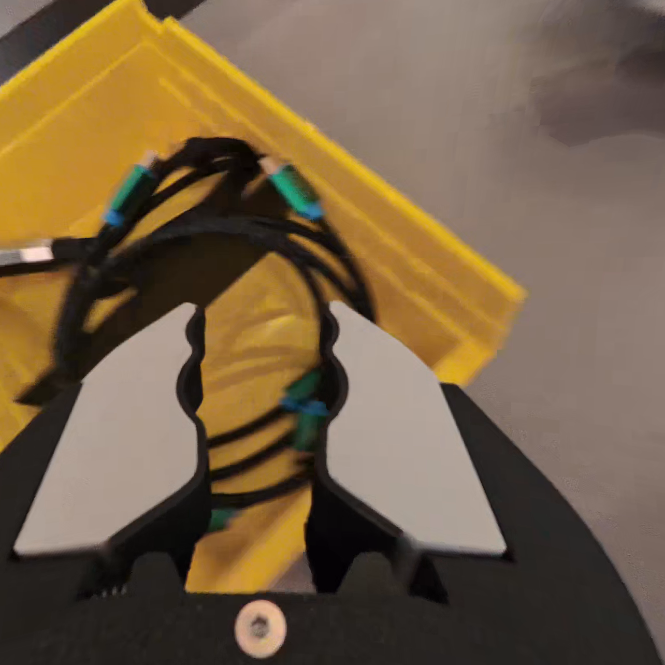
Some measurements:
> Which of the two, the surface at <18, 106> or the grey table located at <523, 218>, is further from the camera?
The grey table located at <523, 218>
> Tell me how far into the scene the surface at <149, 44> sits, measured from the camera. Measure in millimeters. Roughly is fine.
Roughly 261 mm
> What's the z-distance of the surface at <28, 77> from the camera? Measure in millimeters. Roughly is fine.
Roughly 219 mm
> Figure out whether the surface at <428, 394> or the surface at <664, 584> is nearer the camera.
The surface at <428, 394>
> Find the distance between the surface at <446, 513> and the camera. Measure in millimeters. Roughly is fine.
Roughly 69 mm
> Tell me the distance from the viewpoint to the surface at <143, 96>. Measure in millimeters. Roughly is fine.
Roughly 280 mm
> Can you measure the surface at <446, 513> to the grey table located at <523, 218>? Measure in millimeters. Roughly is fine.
Roughly 290 mm
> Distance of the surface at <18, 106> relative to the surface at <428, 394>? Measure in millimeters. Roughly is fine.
Roughly 286 mm
